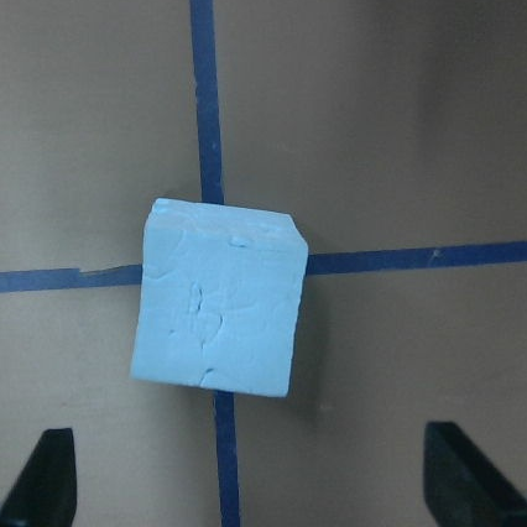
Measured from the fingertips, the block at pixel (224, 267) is 63 mm away.
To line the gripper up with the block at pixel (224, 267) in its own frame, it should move 5 mm left and 40 mm up.
